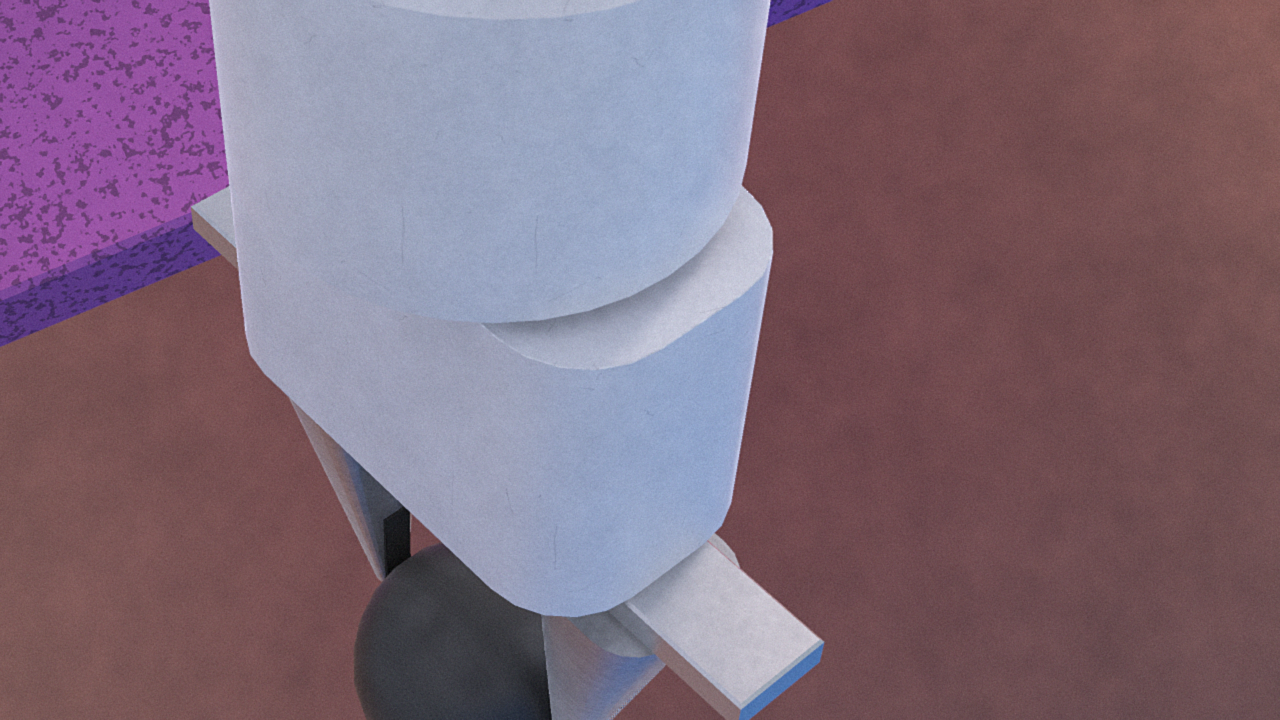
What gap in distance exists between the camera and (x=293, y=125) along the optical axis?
0.755 ft

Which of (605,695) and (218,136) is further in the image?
(218,136)

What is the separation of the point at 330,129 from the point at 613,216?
0.110ft

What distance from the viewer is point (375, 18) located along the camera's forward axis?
0.212m

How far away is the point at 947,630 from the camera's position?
1.379 meters

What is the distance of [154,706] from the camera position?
1.364 m

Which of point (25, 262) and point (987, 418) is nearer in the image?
point (25, 262)

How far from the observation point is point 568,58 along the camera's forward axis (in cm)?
21.5

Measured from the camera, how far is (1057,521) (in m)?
1.406

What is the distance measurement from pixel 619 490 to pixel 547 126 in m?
0.059

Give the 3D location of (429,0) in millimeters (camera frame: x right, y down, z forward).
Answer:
(-21, -36, 209)

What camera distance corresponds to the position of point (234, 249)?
325 mm

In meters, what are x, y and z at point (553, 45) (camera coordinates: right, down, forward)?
(-0.009, -0.032, 0.213)

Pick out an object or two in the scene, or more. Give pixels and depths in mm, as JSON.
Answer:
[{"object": "ball", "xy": [448, 647], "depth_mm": 336}]

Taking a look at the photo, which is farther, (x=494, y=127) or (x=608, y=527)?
(x=608, y=527)

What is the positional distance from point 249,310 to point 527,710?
8.4 centimetres

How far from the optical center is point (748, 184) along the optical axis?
4.918 feet

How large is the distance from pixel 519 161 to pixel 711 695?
89 mm
